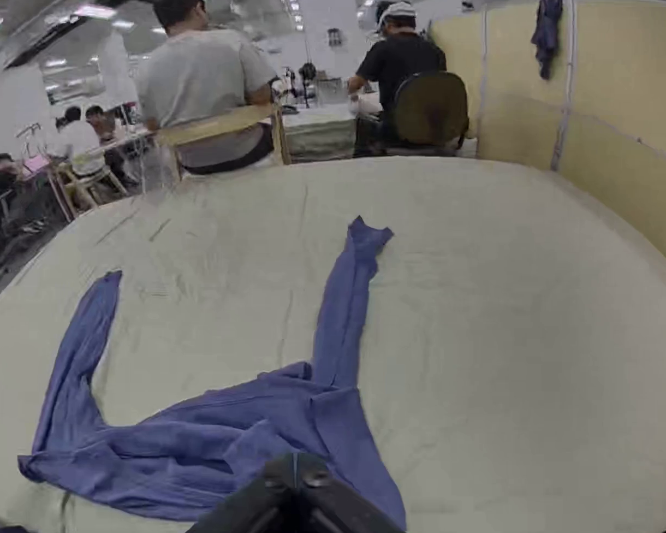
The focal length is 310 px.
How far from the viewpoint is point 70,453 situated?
22.6 centimetres

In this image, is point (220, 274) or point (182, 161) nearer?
point (220, 274)

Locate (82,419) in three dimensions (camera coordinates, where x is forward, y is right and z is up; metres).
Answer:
(0.280, -0.331, -0.188)

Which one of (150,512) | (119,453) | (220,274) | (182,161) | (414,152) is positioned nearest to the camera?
(150,512)

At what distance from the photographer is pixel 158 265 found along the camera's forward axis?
0.583m

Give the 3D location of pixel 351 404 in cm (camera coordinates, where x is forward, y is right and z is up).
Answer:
(29.4, 2.1, -14.0)

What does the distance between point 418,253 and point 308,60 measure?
6.193m

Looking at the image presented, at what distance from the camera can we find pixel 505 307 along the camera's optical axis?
415 millimetres

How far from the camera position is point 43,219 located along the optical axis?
2.653 meters

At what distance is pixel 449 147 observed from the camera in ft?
4.990

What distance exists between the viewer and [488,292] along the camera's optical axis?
44.3 centimetres

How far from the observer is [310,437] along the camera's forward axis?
0.852 feet

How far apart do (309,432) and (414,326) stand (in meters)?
0.201

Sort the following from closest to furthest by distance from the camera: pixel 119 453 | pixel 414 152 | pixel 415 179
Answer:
1. pixel 119 453
2. pixel 415 179
3. pixel 414 152

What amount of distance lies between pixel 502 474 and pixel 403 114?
4.865 feet

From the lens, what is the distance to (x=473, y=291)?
1.461ft

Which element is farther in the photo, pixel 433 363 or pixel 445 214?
pixel 445 214

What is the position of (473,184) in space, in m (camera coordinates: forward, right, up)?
(0.840, 0.408, 0.249)

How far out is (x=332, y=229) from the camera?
625 mm

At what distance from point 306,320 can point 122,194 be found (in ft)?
12.230

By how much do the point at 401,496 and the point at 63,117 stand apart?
3935mm

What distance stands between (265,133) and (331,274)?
106.3 cm

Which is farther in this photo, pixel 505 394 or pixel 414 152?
pixel 414 152
